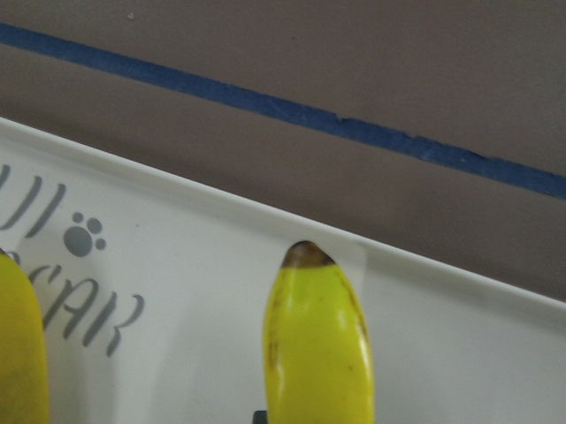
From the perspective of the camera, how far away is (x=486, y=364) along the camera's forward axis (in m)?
0.170

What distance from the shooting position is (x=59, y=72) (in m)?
0.195

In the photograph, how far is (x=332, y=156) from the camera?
18.4cm

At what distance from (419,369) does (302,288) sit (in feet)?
0.285

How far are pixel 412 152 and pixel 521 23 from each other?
0.078 meters

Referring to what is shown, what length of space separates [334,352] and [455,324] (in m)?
0.085

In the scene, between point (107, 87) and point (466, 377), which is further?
point (107, 87)

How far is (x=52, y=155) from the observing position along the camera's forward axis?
18.7cm

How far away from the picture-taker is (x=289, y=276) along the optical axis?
121 mm

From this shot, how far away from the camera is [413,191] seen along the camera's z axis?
0.181 meters

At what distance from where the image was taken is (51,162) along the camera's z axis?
188mm

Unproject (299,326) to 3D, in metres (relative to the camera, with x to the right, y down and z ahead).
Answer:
(0.004, 0.031, 0.113)

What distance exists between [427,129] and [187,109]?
0.109 meters

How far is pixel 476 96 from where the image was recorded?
0.183 metres

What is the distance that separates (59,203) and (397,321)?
0.158m

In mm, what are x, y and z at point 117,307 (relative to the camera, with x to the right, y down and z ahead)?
(-73, 41, 181)

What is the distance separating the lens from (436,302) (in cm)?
17.4

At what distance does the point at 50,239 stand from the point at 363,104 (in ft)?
0.504

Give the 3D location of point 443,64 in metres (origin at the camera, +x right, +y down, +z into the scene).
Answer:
(0.072, -0.068, 0.185)
